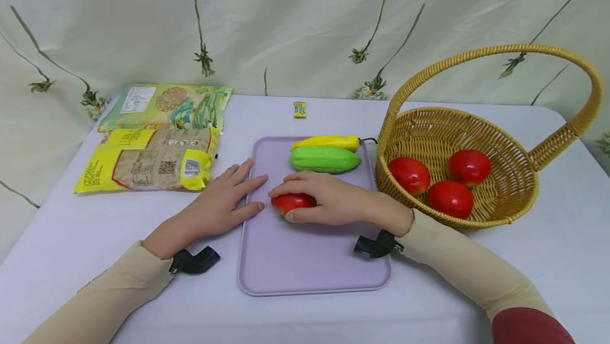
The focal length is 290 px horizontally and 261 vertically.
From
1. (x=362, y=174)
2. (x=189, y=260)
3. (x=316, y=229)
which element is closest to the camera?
(x=189, y=260)

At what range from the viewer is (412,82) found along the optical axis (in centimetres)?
33.4

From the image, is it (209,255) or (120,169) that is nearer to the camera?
(209,255)

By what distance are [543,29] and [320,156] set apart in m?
0.46

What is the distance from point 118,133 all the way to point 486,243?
658 millimetres

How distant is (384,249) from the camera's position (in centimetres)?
39.7

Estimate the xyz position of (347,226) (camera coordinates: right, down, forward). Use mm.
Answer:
(66, 94, 454)

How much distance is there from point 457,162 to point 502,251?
17.5 cm

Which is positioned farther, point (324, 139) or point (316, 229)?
point (324, 139)

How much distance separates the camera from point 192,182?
1.583ft

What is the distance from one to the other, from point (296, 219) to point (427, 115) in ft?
1.09

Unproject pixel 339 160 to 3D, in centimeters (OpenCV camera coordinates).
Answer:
(6.1, -2.2, 49.5)

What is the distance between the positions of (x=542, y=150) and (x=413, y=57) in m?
0.28

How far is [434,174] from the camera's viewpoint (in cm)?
52.6

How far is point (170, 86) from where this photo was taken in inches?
24.32

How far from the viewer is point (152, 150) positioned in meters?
0.50

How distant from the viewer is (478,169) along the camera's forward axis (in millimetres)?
471

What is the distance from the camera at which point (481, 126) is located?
0.51 meters

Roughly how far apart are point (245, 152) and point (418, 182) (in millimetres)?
312

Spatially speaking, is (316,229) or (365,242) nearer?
(365,242)

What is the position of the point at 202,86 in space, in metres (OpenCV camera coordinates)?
(-0.215, -0.198, 0.612)

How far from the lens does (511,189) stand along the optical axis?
0.47 metres

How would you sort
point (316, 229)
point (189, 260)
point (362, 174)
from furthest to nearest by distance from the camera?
point (362, 174), point (316, 229), point (189, 260)
